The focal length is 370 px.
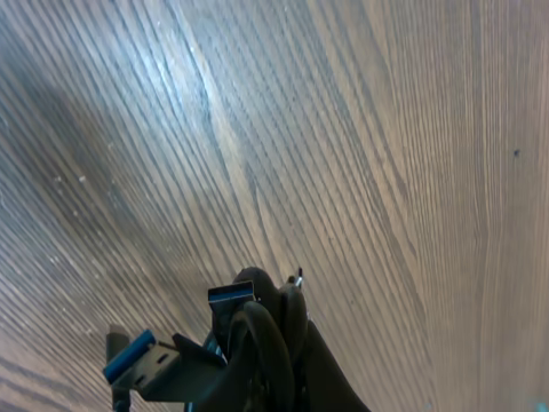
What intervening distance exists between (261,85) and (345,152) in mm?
83

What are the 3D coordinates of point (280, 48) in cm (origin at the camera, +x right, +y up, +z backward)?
(0.4, 9.2, -21.6)

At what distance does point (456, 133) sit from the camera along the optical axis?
313 mm

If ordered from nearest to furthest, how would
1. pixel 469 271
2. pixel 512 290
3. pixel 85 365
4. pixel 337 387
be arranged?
pixel 337 387
pixel 85 365
pixel 469 271
pixel 512 290

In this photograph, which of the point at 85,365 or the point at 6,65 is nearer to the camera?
the point at 6,65

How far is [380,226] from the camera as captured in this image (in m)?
0.314

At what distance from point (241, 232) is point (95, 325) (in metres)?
0.106

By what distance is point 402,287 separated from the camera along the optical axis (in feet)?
1.198

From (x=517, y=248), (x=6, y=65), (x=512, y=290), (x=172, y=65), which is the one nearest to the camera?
(x=6, y=65)

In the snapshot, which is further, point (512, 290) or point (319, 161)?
point (512, 290)

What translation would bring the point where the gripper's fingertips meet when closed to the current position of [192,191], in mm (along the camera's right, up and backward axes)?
(-52, 42, -131)

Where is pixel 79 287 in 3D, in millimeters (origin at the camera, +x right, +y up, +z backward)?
(-112, -47, -218)

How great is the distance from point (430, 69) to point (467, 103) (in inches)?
2.25

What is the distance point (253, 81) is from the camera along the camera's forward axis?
0.710 feet

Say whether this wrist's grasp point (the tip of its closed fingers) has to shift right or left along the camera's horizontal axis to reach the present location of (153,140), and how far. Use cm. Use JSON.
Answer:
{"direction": "left", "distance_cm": 6.8}

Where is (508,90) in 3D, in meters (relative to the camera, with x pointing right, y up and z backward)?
(0.211, 0.104, -0.324)

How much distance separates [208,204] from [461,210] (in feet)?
0.851

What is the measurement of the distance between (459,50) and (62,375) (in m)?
0.357

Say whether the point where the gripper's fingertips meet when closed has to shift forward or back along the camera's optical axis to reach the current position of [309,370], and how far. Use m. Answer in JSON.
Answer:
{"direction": "back", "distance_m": 0.029}

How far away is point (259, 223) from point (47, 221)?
0.404ft

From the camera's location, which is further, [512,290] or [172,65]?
[512,290]

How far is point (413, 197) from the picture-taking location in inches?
12.59

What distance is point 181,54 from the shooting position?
194 mm

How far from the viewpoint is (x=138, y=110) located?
0.196 meters

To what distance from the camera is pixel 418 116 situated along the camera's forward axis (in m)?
0.285

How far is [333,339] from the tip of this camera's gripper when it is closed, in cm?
27.3

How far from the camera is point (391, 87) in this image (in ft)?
0.864
